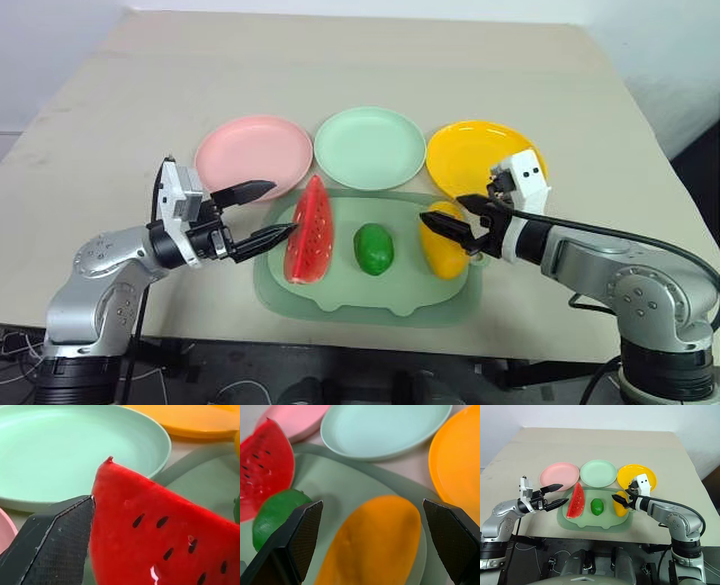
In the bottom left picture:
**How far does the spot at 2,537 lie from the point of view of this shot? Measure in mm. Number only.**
202

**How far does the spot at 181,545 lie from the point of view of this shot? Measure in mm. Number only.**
132

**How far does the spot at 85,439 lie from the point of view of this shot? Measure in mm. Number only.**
343

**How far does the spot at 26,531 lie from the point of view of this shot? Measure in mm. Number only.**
76

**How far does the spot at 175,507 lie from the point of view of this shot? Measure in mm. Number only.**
133

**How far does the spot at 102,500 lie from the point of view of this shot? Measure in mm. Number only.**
156

